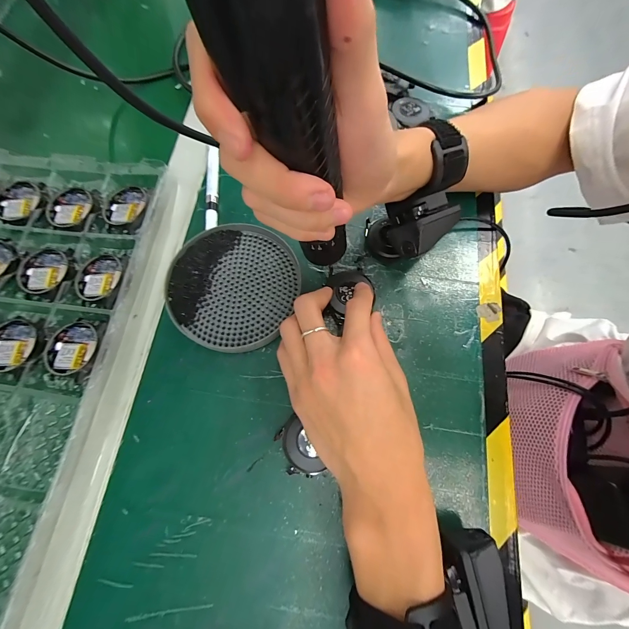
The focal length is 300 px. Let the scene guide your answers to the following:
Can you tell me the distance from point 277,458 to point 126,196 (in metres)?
0.28

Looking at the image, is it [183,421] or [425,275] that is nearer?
[183,421]

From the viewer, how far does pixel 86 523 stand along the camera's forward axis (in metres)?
0.21

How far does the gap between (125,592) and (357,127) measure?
0.31 metres

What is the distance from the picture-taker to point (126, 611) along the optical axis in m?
0.20

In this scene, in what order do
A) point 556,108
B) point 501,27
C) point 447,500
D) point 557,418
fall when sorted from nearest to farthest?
point 447,500 → point 556,108 → point 557,418 → point 501,27

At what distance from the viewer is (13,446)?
0.750ft

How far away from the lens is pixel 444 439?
0.23m

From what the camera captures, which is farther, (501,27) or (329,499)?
(501,27)

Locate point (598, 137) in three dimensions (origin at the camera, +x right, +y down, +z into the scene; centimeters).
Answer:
(23.8, -14.9, 25.1)

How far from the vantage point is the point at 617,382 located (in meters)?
0.30

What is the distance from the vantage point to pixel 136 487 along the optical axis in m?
0.22

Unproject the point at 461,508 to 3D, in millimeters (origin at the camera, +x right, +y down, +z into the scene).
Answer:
(106, 141, 216)

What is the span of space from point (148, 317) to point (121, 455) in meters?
0.11

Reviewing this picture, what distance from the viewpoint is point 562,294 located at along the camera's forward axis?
1075 mm

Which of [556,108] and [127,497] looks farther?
[556,108]

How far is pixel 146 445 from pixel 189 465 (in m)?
0.04

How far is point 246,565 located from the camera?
8.14 inches

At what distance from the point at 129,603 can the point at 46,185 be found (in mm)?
376

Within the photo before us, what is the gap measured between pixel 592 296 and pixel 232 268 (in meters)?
1.34

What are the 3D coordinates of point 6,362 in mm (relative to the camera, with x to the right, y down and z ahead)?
(-255, 40, 247)

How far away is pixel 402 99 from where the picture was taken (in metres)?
0.34

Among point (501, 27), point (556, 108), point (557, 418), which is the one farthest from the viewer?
point (501, 27)
